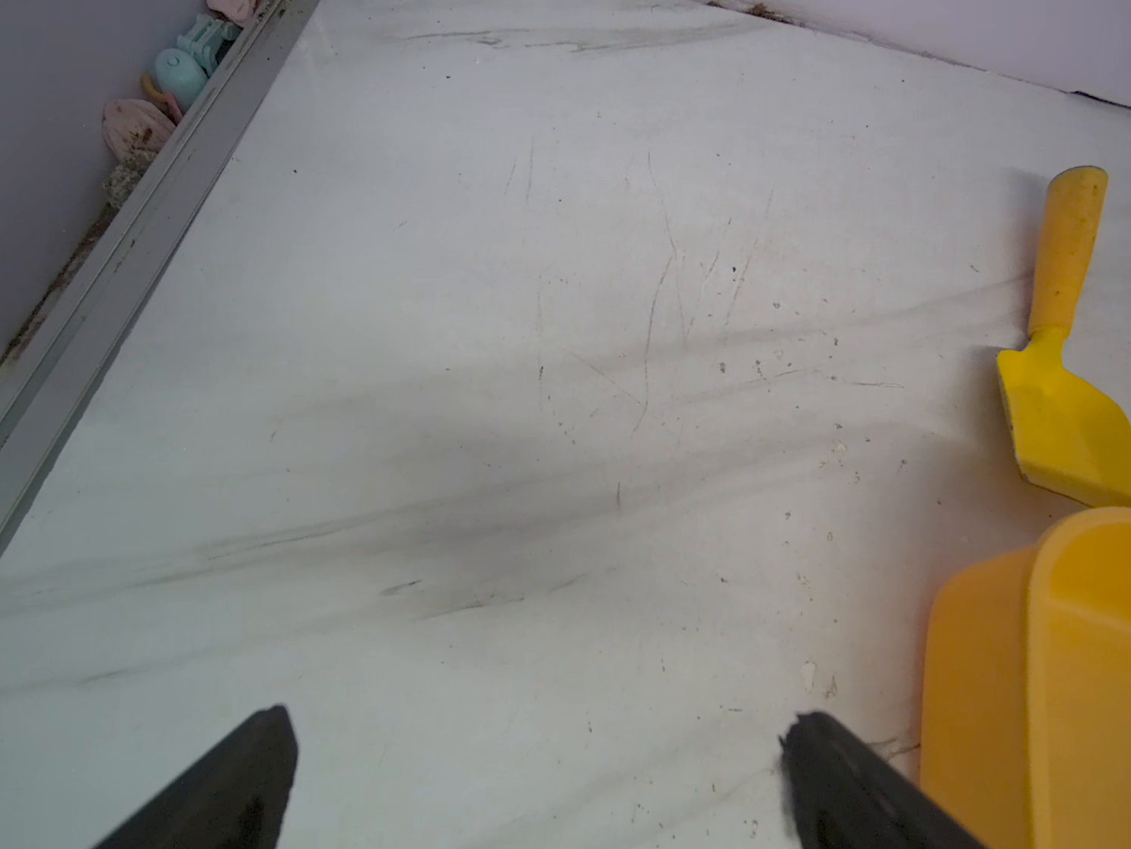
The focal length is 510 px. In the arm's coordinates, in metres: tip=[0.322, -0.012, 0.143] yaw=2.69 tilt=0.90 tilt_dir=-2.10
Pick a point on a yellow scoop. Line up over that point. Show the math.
Yellow scoop: at (1062, 427)
Spot straight below the gripper: (520, 718)
Gap right in the picture: about 0.281 m
Gap up in the picture: about 0.125 m
Picture right, in the arm's axes = (cos(yaw), sin(yaw)) = (cos(2.69), sin(2.69)) = (-0.900, 0.436)
Picture up, in the arm's axes = (-sin(yaw), cos(yaw)) = (-0.436, -0.900)
Move = gap right * picture right + gap up * picture up = 0.281 * (-0.900, 0.436) + 0.125 * (-0.436, -0.900) = (-0.307, 0.010) m
New position = tip + move = (0.322, -0.012) + (-0.307, 0.010) = (0.015, -0.002) m
Length of the move = sqrt((-0.307)^2 + 0.010^2) = 0.307 m
Lined up to begin with (within 0.02 m)? 0.307 >= 0.02, so no
